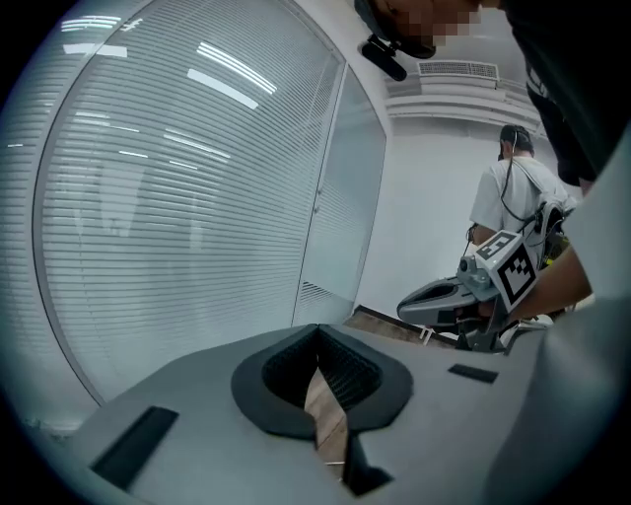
Along the viewing direction, how far away is point 295,244 (centimeters)? Roughly is fine. Write numbers in words.
=> Seventy-eight centimetres.
what depth is point 453,209 at
I need it in centimeters. Roughly is fine. Write numbers in words.
=> One hundred forty-two centimetres.
As seen in the photo, which lies farther from the camera: point 402,179 or point 209,234?
=> Point 402,179.
depth from camera for point 383,310
I need it in centimeters. Roughly is fine. Write numbers in words.
=> One hundred eighty-two centimetres.
